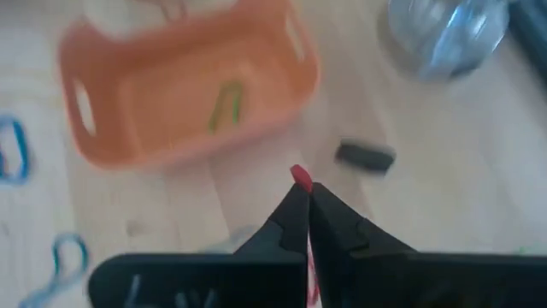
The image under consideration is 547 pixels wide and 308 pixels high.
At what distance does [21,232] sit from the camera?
0.27 m

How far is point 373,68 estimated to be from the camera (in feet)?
1.10

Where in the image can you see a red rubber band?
[301,178]

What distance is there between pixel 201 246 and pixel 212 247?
0.036 ft

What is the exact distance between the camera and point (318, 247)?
7.8 cm

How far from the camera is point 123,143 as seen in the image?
11.28 inches

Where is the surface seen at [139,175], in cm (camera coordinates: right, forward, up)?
(-13.7, 28.5, -2.3)

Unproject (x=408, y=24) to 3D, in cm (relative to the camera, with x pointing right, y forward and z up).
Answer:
(15.2, 30.7, 14.5)

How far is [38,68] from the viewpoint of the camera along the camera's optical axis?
31.3cm

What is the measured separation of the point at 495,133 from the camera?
315 mm

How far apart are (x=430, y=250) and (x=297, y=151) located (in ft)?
0.55

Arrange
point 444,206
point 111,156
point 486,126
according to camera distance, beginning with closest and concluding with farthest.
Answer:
point 111,156
point 444,206
point 486,126

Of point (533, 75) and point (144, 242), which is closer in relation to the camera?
point (144, 242)

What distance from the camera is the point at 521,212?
0.29m

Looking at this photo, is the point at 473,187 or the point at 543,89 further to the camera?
the point at 543,89

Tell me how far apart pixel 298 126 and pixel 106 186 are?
210mm

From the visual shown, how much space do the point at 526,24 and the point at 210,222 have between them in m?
0.45

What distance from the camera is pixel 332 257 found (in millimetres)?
66
